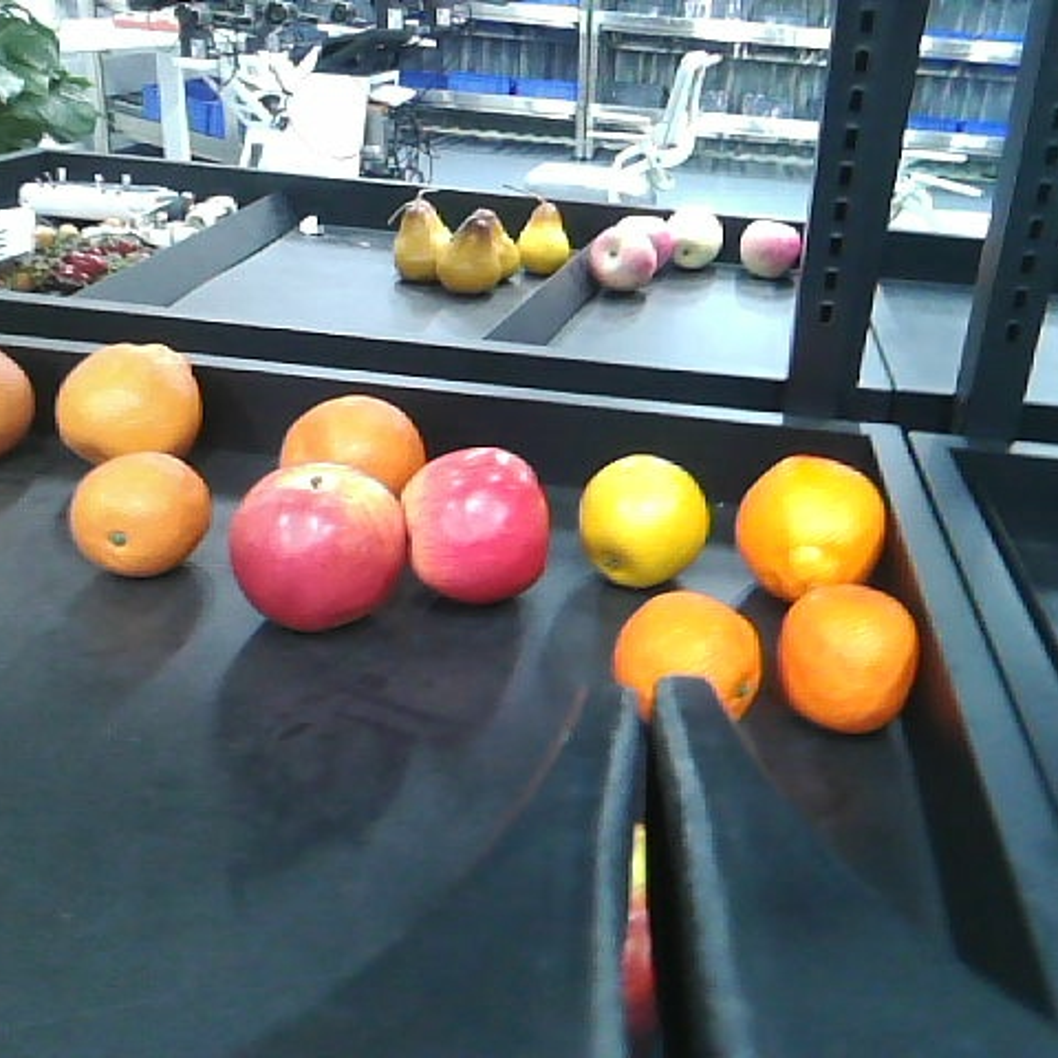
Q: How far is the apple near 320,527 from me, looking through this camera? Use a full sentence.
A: From the lens, the apple near 320,527 is about 59.4 centimetres away.
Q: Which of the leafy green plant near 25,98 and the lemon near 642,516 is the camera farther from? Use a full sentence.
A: In this photo, of the leafy green plant near 25,98 and the lemon near 642,516, the more distant one is the leafy green plant.
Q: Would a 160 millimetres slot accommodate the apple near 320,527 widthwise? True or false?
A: True.
